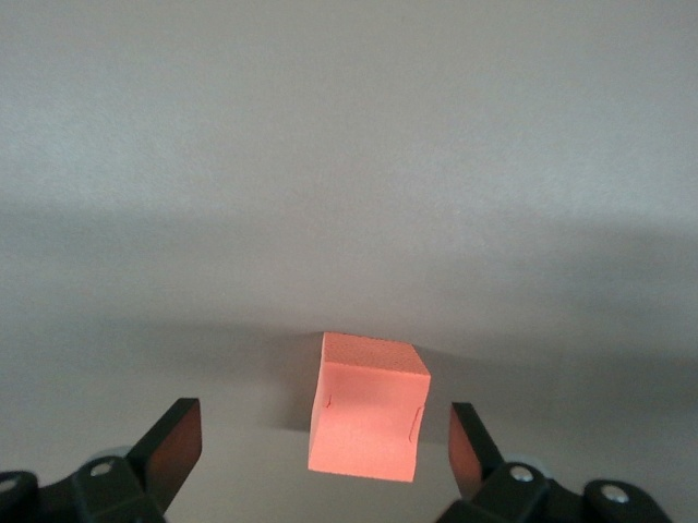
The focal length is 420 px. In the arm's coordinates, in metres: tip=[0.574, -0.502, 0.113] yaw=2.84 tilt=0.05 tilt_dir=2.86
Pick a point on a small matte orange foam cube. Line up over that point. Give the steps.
Small matte orange foam cube: at (368, 406)
Going straight down, the gripper lands at: (327, 381)
Error right in the image ≈ 0.021 m
Error up in the image ≈ -0.014 m
Image right, in the arm's axes = (cos(yaw), sin(yaw)) = (cos(2.84), sin(2.84)) = (-0.955, 0.297)
Image up, in the arm's axes = (-sin(yaw), cos(yaw)) = (-0.297, -0.955)
Move = error right * image right + error up * image up = 0.021 * (-0.955, 0.297) + (-0.014) * (-0.297, -0.955) = (-0.016, 0.020) m
Goal = tip + move = (0.574, -0.502) + (-0.016, 0.020) = (0.558, -0.482) m
Distance to move = sqrt((-0.016)^2 + 0.020^2) = 0.026 m
Lined up to begin with (within 0.02 m)? 0.026 >= 0.02, so no
